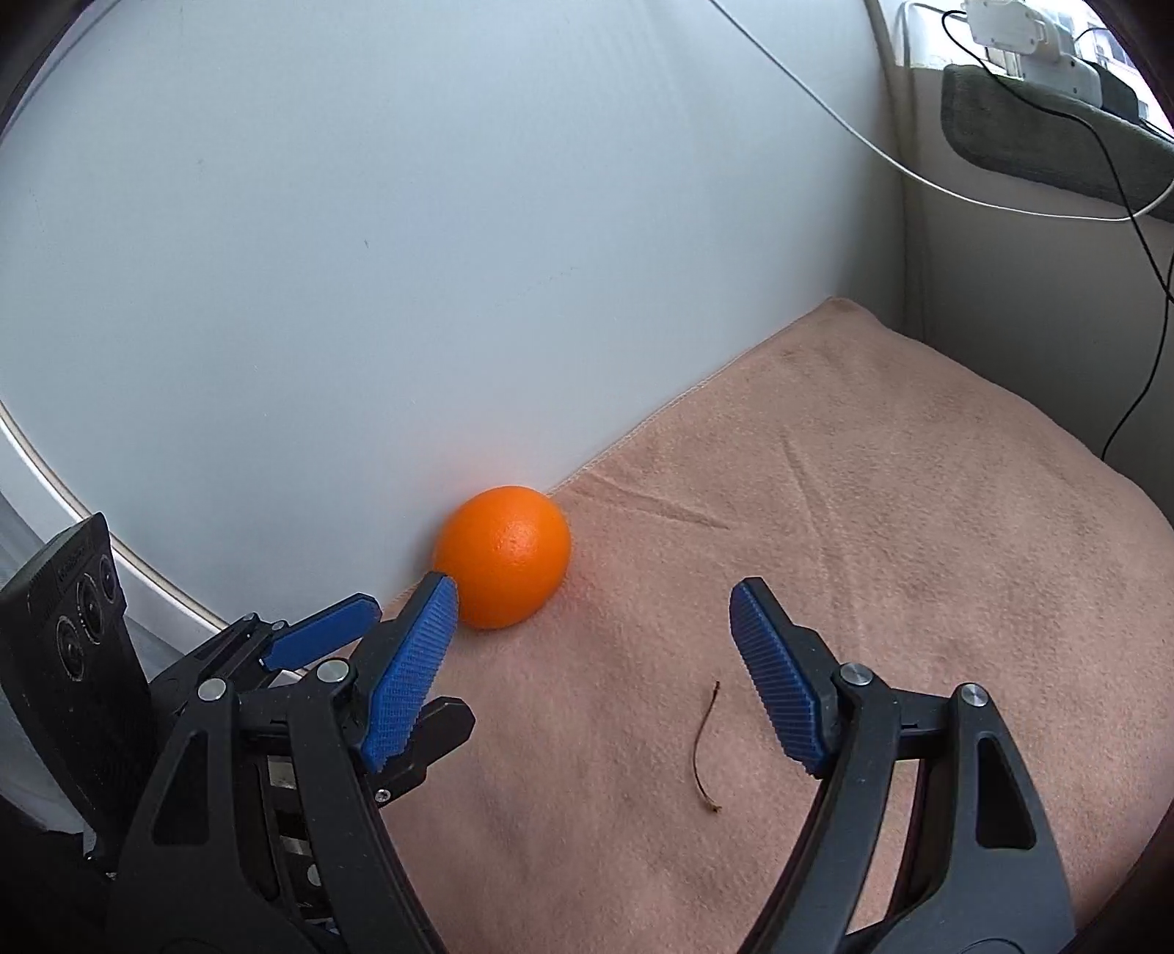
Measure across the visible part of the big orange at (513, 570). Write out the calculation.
True size ≈ 6.3 cm
Endpoints: (475, 496), (534, 611)
Apparent size = √((534 - 475)² + (611 - 496)²) = 129 px
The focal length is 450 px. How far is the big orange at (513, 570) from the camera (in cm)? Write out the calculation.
Depth = focal length · true size / apparent size = 450 · 6.3 / 129 = 22.0 cm
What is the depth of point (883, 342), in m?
0.26
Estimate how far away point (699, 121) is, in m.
0.18
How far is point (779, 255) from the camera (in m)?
0.26
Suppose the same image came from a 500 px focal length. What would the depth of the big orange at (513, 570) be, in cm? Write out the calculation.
Depth = focal length · true size / apparent size = 500 · 6.3 / 129 = 24.4 cm
